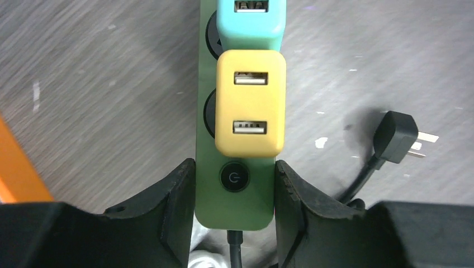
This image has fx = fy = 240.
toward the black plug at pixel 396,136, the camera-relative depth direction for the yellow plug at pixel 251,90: farther
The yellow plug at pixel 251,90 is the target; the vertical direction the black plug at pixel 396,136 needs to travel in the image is up.
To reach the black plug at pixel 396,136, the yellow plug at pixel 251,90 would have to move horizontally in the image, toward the right.
